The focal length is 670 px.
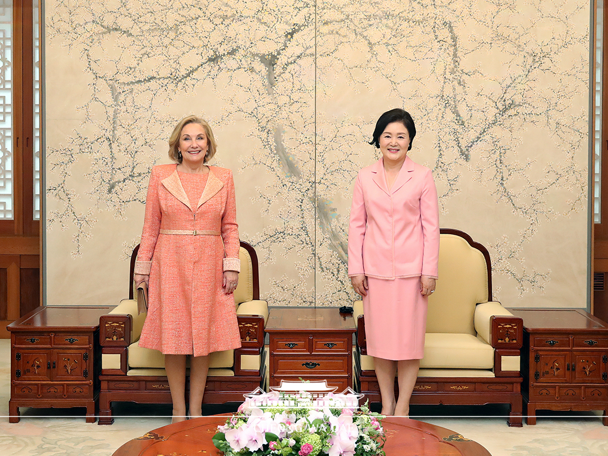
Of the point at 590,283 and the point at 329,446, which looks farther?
the point at 590,283

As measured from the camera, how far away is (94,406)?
3394 millimetres

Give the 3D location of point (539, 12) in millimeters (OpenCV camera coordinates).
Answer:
(1619, -1477, 4611)

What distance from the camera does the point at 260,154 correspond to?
4.72 meters

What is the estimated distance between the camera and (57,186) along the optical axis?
4729mm

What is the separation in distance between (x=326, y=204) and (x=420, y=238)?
1.66 meters

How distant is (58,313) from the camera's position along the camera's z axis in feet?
12.1

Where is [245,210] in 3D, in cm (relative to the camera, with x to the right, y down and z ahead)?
(-41, -12, 475)

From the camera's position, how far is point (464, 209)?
4.72 m

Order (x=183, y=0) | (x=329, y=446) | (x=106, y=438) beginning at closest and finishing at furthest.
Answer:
(x=329, y=446)
(x=106, y=438)
(x=183, y=0)

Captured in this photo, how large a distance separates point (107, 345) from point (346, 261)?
192cm

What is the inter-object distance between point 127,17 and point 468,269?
2.87 m

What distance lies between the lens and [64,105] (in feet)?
15.4

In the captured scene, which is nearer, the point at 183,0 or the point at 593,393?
the point at 593,393

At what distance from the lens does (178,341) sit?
3085 mm

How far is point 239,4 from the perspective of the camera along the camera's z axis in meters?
4.64

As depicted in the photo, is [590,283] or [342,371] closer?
[342,371]

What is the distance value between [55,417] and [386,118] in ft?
7.34

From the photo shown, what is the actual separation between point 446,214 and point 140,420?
2501mm

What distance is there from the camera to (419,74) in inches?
183

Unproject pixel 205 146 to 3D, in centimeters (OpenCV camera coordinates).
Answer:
(-46, -38, 313)

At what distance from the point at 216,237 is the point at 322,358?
0.82m

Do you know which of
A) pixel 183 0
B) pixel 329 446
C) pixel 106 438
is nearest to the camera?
pixel 329 446
